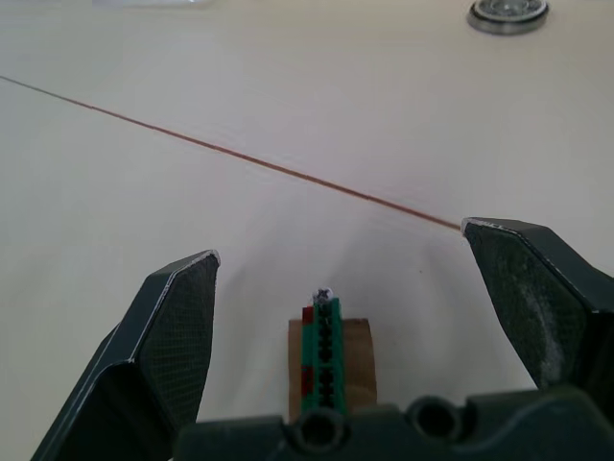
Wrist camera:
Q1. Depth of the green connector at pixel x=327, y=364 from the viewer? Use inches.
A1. 3.7

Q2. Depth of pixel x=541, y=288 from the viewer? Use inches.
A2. 2.7

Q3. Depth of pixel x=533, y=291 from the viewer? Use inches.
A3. 2.8

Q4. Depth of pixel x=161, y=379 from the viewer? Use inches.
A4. 2.5

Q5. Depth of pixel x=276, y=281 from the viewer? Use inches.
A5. 5.5

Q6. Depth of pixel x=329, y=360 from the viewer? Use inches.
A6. 3.8

